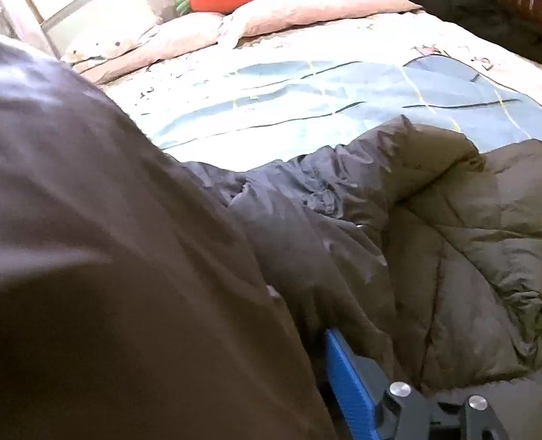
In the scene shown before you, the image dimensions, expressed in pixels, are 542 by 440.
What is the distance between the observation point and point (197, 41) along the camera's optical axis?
2.725 ft

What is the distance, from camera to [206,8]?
91.7cm

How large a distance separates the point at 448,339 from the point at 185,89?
0.642m

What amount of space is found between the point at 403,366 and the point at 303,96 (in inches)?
16.90

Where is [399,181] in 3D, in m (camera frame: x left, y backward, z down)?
(-0.095, -0.200, -0.030)

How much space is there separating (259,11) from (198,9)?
14.70 inches

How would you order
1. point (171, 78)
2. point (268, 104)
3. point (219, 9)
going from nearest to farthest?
point (268, 104)
point (171, 78)
point (219, 9)

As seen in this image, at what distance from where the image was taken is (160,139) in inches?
18.09

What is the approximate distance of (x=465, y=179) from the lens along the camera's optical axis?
213 millimetres

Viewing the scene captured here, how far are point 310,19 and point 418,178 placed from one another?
80.5cm

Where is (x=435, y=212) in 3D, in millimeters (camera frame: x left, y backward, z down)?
(-131, -207, -10)

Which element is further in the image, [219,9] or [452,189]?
[219,9]

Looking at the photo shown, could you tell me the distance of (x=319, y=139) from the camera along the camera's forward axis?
0.376m

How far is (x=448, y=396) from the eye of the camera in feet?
0.416

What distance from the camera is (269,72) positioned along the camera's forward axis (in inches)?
21.55

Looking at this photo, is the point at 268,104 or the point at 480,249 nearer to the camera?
the point at 480,249

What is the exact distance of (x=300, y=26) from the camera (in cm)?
77.6

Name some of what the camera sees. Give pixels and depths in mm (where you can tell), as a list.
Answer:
- blue-sheeted bed (312, 88): 471 mm
- large dark brown puffer jacket (478, 241): 180 mm
- black garment (468, 8)
